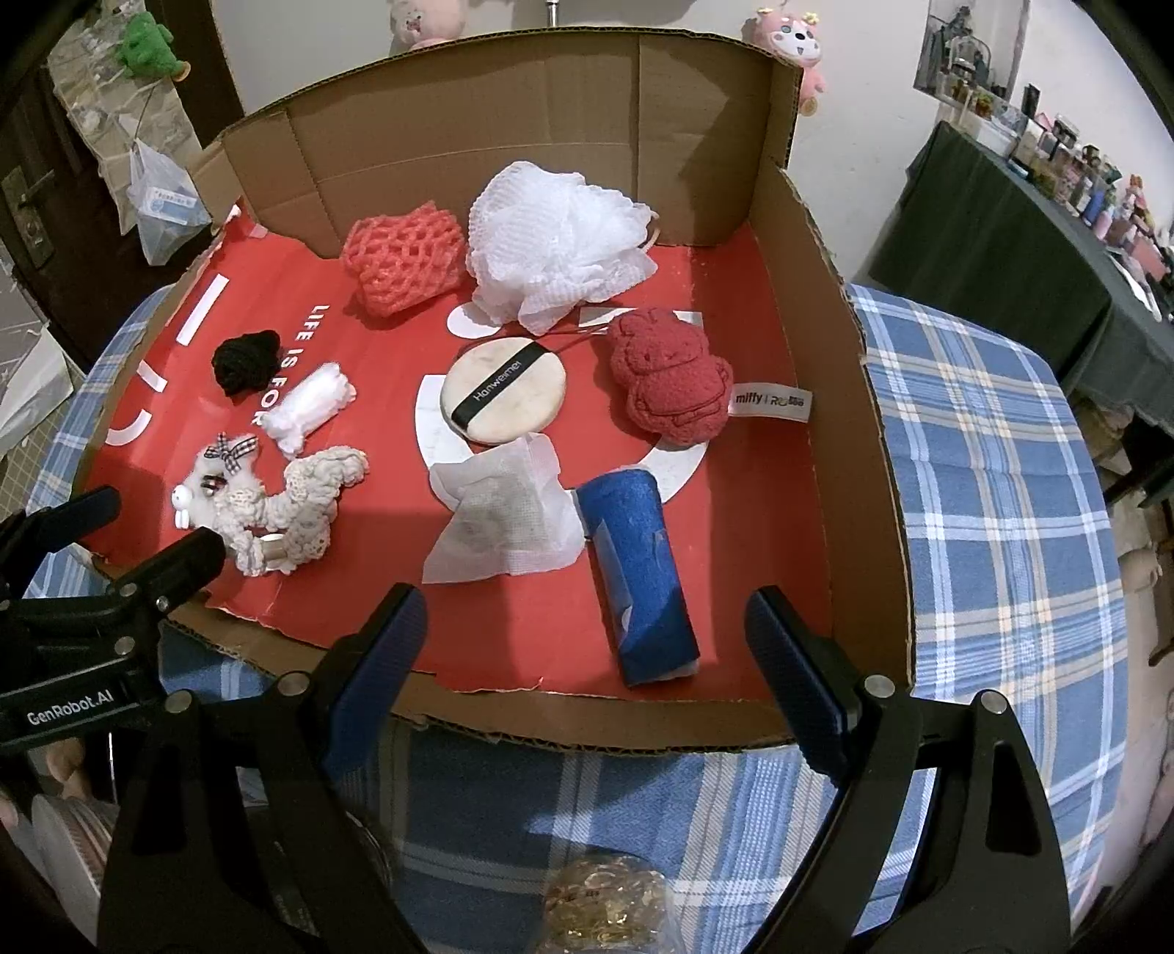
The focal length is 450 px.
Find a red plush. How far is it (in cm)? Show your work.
Location: (679, 389)
Endpoints: (627, 391), (718, 357)
Size in the image = √((718 - 627)² + (391 - 357)²) = 97 px
Actual size ≈ 4.0 cm
Distance from the camera = focal length · actual size / size in the image = 450 · 4.0 / 97 = 18.6 cm
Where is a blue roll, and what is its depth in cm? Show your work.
Location: (621, 511)
Endpoints: (604, 585), (675, 567)
Size in the image = √((675 - 604)² + (585 - 567)²) = 73 px
Actual size ≈ 2.5 cm
Distance from the camera = focal length · actual size / size in the image = 450 · 2.5 / 73 = 15.4 cm
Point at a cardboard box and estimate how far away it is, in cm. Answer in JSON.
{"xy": [679, 120], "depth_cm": 18.3}
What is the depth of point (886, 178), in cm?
77.7
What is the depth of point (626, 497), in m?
0.160
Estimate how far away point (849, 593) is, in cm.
11.1
